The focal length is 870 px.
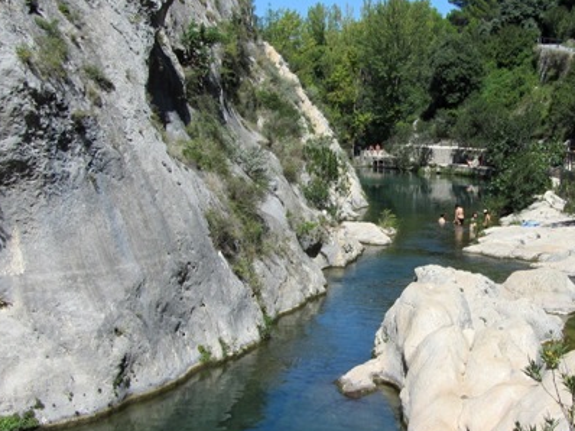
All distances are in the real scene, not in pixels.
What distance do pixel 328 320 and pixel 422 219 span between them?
22549 millimetres

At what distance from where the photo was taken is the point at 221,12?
34.8 m

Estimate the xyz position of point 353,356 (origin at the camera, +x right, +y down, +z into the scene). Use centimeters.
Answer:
(163, 347, 2144)

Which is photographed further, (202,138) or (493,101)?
(493,101)

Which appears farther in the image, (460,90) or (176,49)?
(460,90)

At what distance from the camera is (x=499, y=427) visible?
14.6 m

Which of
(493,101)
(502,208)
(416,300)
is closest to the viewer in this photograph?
(416,300)

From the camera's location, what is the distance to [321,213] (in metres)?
34.7

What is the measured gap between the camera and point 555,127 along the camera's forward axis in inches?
2362

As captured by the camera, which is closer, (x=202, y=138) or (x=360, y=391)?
(x=360, y=391)

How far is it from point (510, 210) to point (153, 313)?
2927cm

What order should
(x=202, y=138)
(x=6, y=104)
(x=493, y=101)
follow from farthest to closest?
(x=493, y=101) → (x=202, y=138) → (x=6, y=104)

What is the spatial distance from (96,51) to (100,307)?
6336mm

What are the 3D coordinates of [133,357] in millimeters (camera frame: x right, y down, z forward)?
(-3079, 2884, 18181)

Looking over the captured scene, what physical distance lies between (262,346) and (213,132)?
7664 millimetres

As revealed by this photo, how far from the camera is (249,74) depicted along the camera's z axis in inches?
1397

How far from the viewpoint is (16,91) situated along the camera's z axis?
56.6 feet

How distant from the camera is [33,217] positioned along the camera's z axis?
17.7 meters

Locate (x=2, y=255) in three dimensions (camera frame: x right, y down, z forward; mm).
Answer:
(-5308, 746, 17159)

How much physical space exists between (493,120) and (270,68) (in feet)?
90.1

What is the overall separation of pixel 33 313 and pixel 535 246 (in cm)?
2245

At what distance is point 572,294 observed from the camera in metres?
25.9

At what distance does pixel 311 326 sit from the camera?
24.2 meters
